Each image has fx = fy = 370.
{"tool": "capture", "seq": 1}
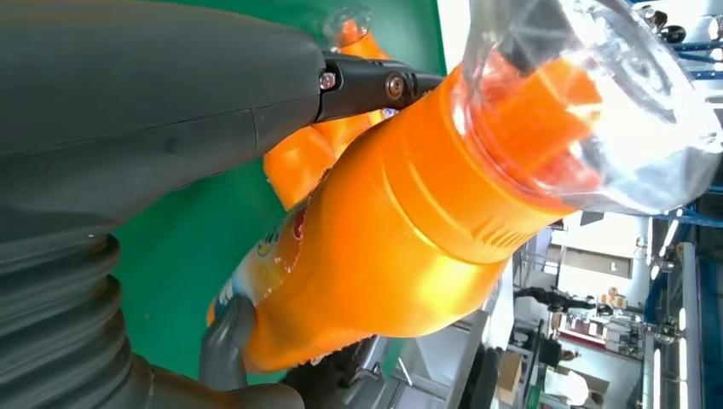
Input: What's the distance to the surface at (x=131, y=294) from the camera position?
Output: 30.5 centimetres
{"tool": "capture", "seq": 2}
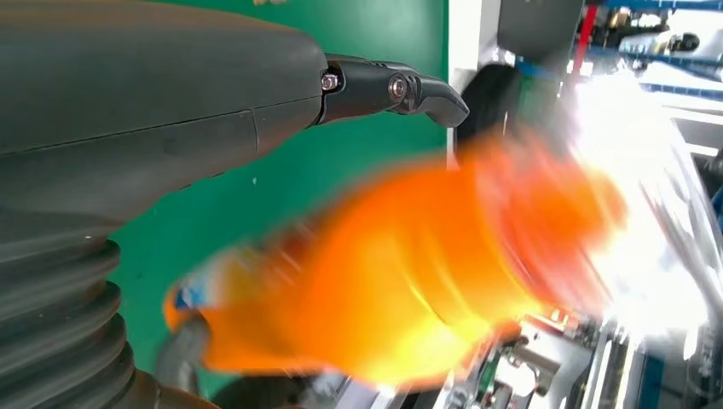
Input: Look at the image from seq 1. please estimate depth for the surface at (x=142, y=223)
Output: 30.7 centimetres
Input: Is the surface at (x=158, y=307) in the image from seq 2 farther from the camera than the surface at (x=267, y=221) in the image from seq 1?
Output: No
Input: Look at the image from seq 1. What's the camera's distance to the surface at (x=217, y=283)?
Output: 38.3 centimetres
